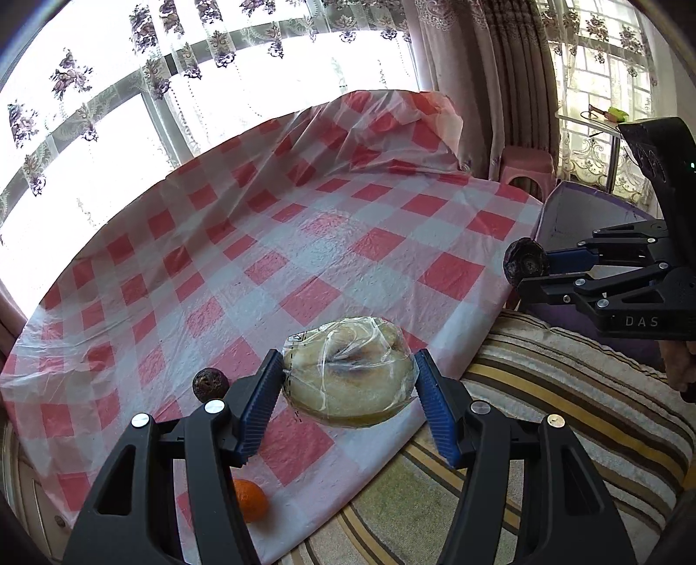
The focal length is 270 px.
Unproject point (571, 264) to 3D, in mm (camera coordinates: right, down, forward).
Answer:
(165, -18, 148)

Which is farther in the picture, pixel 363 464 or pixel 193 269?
pixel 193 269

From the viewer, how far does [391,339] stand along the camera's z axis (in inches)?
4.92

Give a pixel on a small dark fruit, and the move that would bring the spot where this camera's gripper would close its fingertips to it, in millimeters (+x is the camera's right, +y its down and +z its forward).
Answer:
[211, 385], offset (-134, 59, 93)

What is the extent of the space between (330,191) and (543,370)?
0.466 meters

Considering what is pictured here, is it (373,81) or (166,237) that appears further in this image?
(373,81)

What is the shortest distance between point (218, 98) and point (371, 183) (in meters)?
0.490

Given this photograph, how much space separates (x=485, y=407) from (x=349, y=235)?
324mm

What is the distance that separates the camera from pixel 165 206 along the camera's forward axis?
472mm

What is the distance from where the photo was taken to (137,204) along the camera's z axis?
431 mm

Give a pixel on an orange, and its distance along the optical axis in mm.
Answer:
(250, 500), 137 mm

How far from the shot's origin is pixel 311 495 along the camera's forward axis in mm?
153

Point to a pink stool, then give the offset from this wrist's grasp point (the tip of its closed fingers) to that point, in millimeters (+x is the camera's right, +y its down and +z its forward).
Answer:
(527, 167), offset (802, -583, 798)

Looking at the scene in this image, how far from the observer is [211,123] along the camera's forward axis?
538 mm

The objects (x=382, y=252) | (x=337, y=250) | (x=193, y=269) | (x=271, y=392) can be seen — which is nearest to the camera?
(x=271, y=392)

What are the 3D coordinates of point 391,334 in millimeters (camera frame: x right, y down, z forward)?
(20, 22, 128)

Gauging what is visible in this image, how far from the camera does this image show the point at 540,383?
6.03 inches

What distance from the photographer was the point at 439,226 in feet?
1.098

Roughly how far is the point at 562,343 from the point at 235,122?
0.807 meters

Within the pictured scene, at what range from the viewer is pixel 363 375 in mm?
110
